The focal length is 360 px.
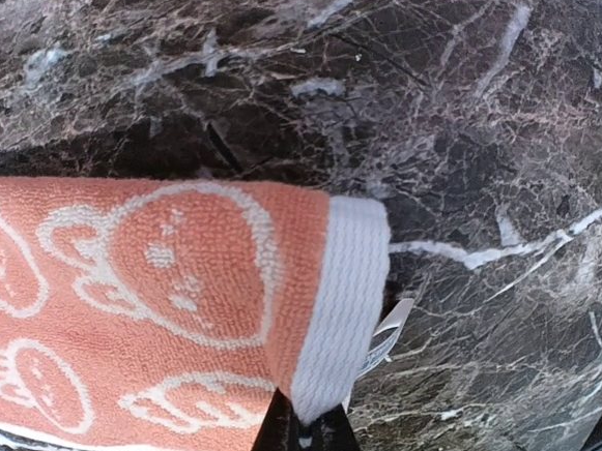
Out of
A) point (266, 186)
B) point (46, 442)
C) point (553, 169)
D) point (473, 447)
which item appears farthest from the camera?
point (473, 447)

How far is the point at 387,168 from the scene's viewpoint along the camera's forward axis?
104mm

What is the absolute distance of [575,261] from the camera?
0.409 ft

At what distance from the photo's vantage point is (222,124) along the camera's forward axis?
0.096 m

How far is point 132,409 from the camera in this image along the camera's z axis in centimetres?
11.2

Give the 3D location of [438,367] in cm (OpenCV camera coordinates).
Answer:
(5.8, 6.0, 13.3)

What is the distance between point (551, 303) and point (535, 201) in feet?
0.178

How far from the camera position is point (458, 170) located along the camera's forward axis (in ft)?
0.349

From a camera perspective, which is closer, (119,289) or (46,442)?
(119,289)

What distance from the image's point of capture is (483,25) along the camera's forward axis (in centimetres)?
9.1

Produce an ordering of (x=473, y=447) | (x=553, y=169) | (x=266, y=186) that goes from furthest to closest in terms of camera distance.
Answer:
(x=473, y=447) > (x=553, y=169) > (x=266, y=186)

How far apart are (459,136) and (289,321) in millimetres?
77

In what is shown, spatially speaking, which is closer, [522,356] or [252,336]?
[252,336]

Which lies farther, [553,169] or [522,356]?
[522,356]

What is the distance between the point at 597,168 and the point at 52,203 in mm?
195

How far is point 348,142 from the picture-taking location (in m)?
0.101

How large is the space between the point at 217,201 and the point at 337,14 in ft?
0.204

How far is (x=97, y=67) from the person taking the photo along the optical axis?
86 millimetres

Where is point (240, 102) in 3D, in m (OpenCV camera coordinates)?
(-0.017, -0.034, 0.094)

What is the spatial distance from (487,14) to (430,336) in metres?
0.118

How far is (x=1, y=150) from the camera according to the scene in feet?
0.293

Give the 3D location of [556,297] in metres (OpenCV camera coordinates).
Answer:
(0.116, 0.033, 0.130)

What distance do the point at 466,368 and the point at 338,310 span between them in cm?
10.0
